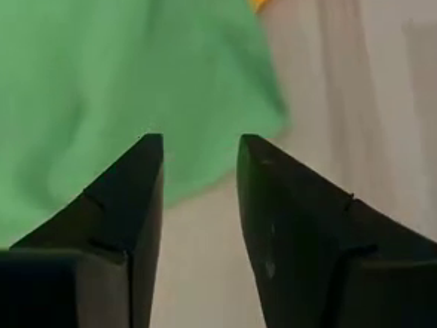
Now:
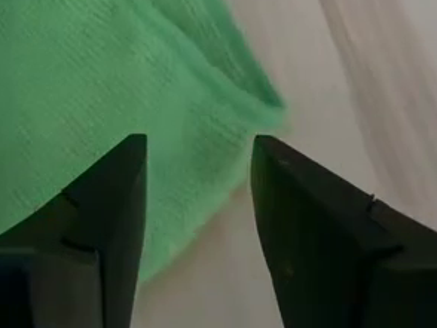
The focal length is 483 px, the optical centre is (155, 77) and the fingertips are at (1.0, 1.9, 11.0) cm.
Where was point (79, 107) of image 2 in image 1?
[181, 97]
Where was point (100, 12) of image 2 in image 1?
[201, 49]
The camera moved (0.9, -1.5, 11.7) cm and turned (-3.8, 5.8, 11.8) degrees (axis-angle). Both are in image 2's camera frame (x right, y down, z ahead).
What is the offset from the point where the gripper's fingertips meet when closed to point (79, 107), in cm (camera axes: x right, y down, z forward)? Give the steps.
In image 1: (181, 97)
Lens distortion: small
Without the rotation = (181, 97) rotated by (3.8, -5.8, -11.8) degrees = (133, 64)
Parallax in x = 133 - 79 = 54 px
Pixels from centre = 133 - 155 = -22 px
Depth = (focal length * move right - pixels from centre * move ahead) / parallax = (483 * 0.9 - (-22) * 11.7) / 54 = (434.7 - (-257.4)) / 54 = 692.1 / 54 = 12.8 cm
Right of the camera = (x - centre x) * depth / focal length = (79 - 155) * 12.8 / 483 = -2.0 cm
Down from the camera = (y - centre y) * depth / focal length = (107 - 77) * 12.8 / 483 = 0.8 cm
From the fingertips = (right, down, depth) - fingertips = (-2.0, 0.8, 12.8) - (1.0, 1.9, 11.0) = (-3.0, -1.1, 1.8) cm
Between the fingers? no
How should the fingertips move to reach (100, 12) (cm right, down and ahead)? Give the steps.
In image 1: (201, 49)
Lens distortion: small
Without the rotation = (201, 49) rotated by (3.8, -5.8, -11.8) degrees = (142, 13)
Parallax in x = 142 - 100 = 42 px
Pixels from centre = 142 - 155 = -13 px
Depth = (focal length * move right - pixels from centre * move ahead) / parallax = (483 * 0.9 - (-13) * 11.7) / 42 = (434.7 - (-152.1)) / 42 = 586.8 / 42 = 14.0 cm
Right of the camera = (x - centre x) * depth / focal length = (100 - 155) * 14.0 / 483 = -1.6 cm
Down from the camera = (y - centre y) * depth / focal length = (12 - 77) * 14.0 / 483 = -1.9 cm
From the fingertips = (right, down, depth) - fingertips = (-1.6, -1.9, 14.0) - (1.0, 1.9, 11.0) = (-2.6, -3.8, 3.0) cm
Between the fingers? no
